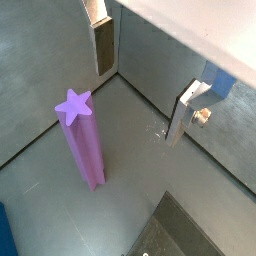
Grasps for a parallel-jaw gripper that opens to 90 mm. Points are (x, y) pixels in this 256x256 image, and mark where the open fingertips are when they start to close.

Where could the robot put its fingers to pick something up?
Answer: [[55, 136], [103, 114]]

